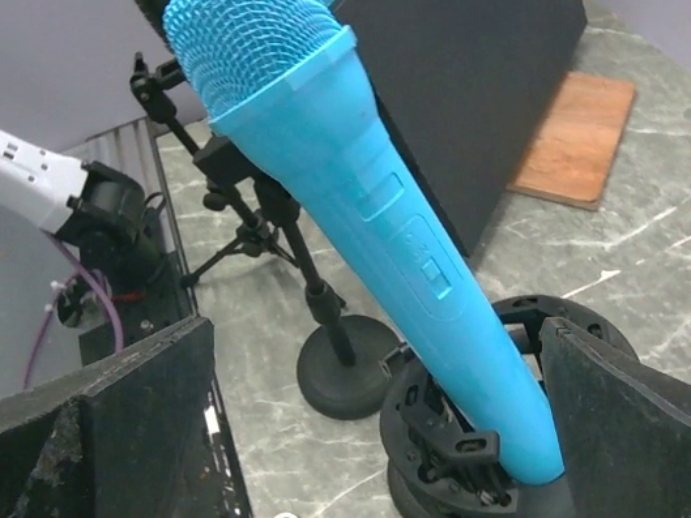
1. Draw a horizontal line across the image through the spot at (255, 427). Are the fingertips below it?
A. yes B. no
B
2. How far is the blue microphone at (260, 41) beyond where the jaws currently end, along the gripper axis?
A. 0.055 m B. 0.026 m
A
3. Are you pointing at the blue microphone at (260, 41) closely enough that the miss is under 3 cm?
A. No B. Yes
A
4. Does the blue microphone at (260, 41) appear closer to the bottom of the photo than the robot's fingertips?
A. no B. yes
A
